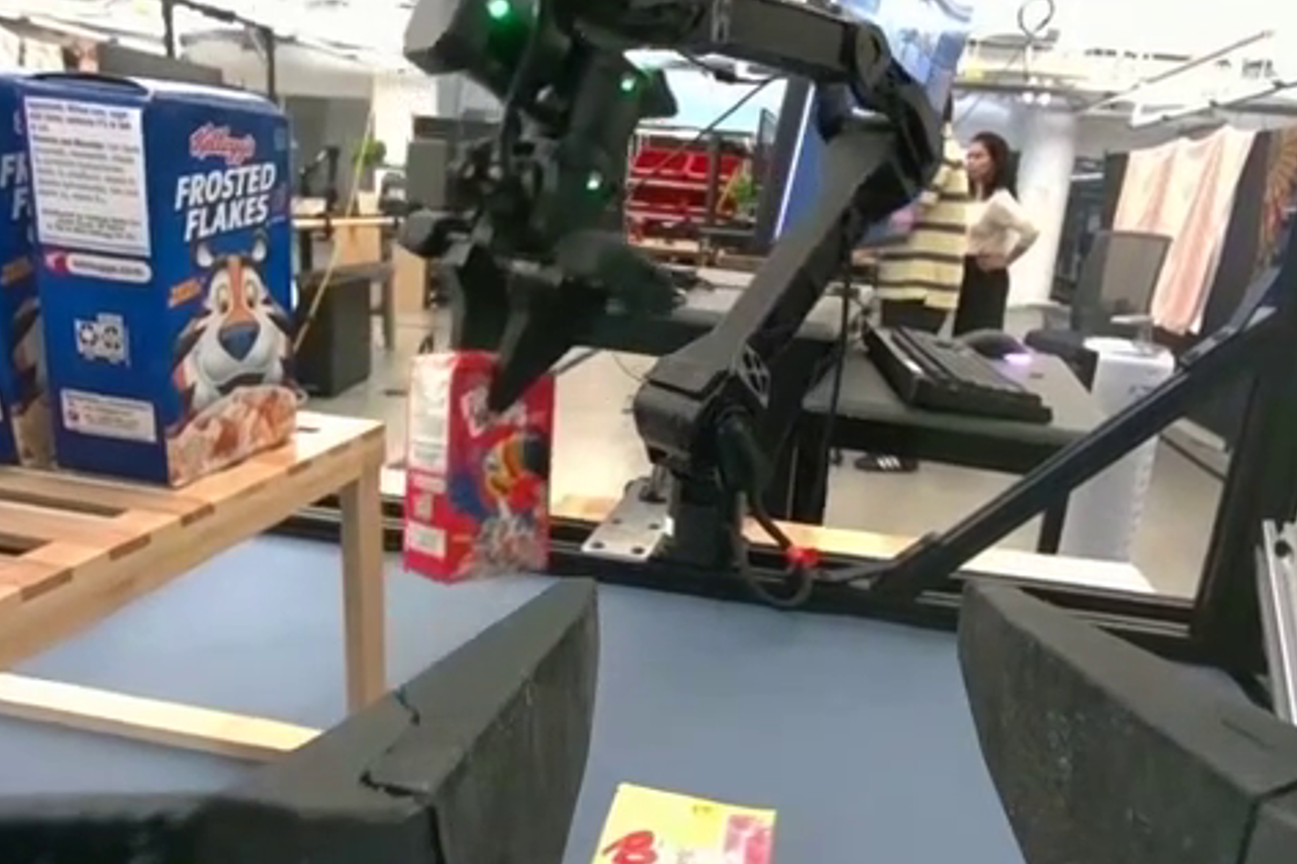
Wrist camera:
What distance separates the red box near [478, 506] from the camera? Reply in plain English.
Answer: It's about 48.8 centimeters away.
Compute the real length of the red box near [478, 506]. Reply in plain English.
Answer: Roughly 12.4 centimeters.
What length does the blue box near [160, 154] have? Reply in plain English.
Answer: Best guess, 12.0 centimeters.
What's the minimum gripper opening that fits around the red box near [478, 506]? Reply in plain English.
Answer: 8.1 centimeters
